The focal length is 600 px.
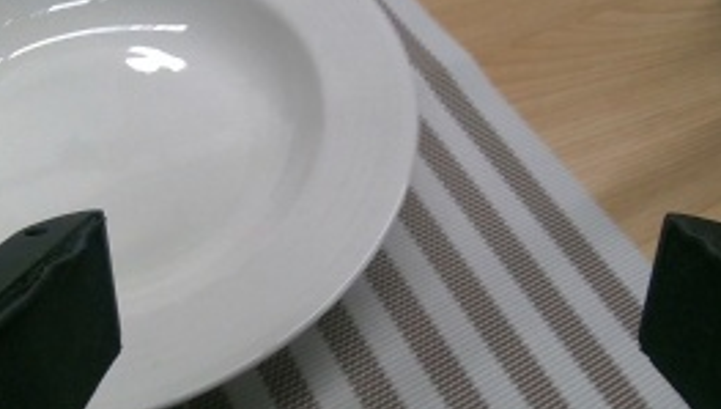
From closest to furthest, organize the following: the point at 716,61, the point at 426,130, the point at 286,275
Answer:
the point at 286,275, the point at 426,130, the point at 716,61

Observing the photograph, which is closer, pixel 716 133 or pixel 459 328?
pixel 459 328

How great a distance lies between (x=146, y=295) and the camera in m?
0.175

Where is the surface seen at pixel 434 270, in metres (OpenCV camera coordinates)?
(0.025, 0.023, 0.202)

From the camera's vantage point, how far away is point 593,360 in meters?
0.190

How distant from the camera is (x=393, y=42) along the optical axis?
210mm

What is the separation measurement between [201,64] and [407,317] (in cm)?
12.4

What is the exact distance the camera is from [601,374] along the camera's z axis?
18.7cm

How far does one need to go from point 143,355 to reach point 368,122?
0.098m

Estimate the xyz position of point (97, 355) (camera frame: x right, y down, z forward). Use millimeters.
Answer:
(-39, 22, 84)

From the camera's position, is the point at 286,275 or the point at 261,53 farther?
the point at 261,53

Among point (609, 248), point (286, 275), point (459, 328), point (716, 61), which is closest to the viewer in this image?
point (286, 275)

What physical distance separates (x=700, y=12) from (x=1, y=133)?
12.26 inches

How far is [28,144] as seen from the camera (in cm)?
20.4

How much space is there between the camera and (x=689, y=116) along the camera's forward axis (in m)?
0.257

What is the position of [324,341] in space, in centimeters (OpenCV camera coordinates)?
(-1.1, 4.3, 18.4)

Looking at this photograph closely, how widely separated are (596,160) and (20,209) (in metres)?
0.210

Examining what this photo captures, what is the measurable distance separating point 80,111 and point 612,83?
0.709 feet

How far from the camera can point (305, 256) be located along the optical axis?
0.166 metres

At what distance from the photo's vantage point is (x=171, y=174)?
0.670 feet

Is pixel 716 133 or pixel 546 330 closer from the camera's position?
pixel 546 330

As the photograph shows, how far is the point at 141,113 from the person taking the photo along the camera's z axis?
0.217m
